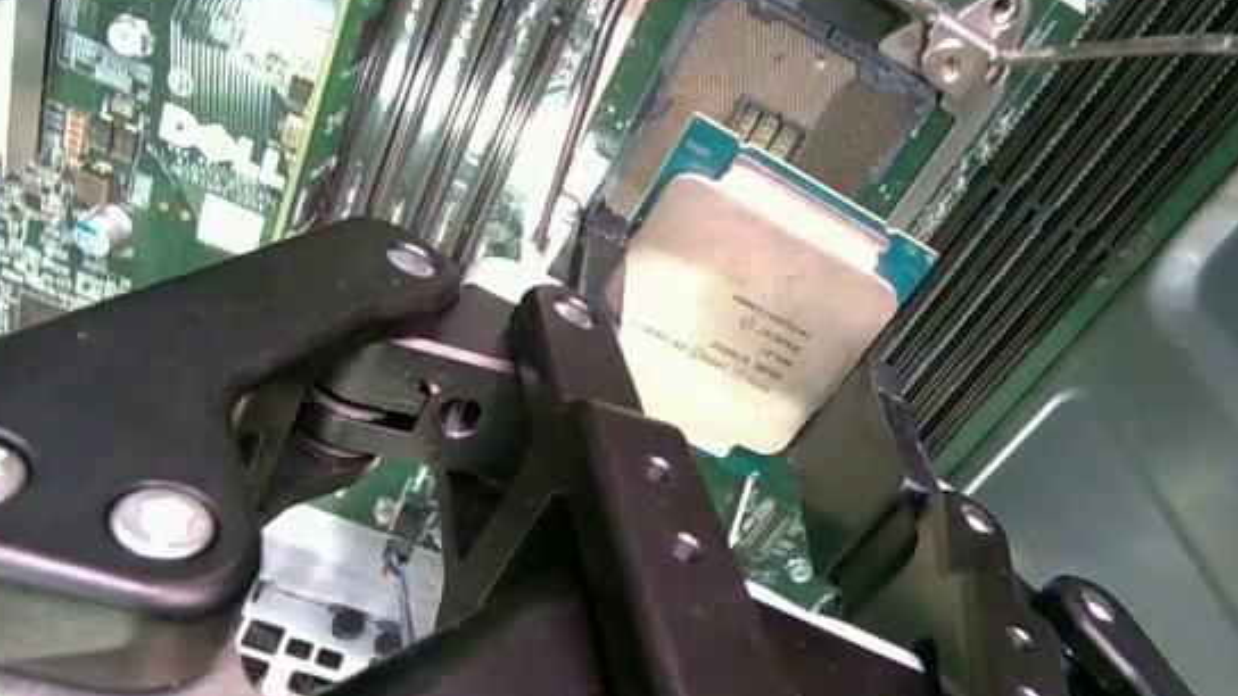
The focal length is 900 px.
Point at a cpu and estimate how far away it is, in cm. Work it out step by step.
Pixel: (763, 319)
Endpoints: (634, 235), (850, 370)
Size in the image = √((850 - 634)² + (370 - 235)²) = 255 px
Actual size ≈ 4.3 cm
Depth = focal length × actual size / size in the image = 900 × 4.3 / 255 = 15.2 cm
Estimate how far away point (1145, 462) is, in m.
0.183
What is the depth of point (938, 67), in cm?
17.1
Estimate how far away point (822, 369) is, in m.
0.151
